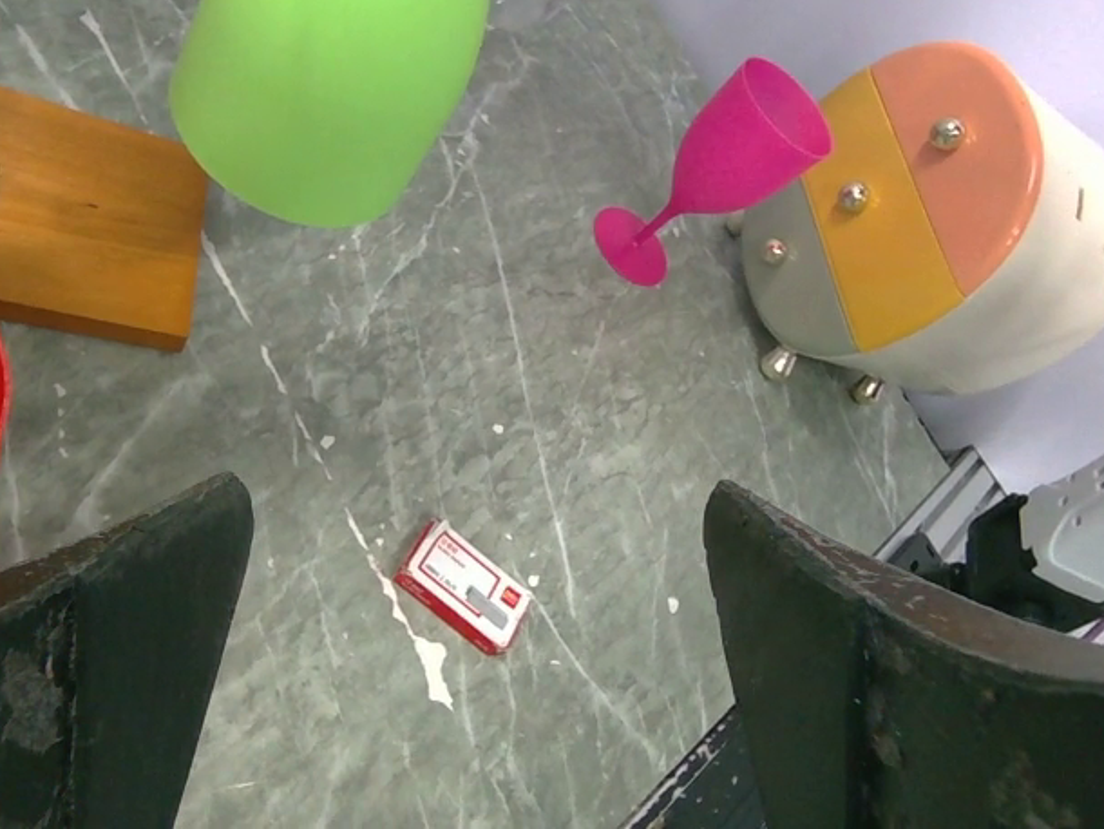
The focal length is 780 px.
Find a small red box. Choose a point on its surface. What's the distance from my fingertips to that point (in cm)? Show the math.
Where the fingertips would meet: at (474, 491), depth ~ 14.9 cm
Small red box: at (453, 580), depth ~ 40.7 cm
Forward = object depth - fingertip depth = 40.7 - 14.9 = 25.8 cm
Right of the fingertips ~ -2.2 cm
Down from the fingertips ~ 7.6 cm
Straight-line distance = sqrt(forward**2 + right**2 + down**2) = sqrt(25.8**2 + (-2.2)**2 + 7.6**2) = 27.0 cm
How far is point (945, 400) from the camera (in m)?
0.81
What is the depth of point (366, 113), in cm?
21.7
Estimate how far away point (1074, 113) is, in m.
0.66
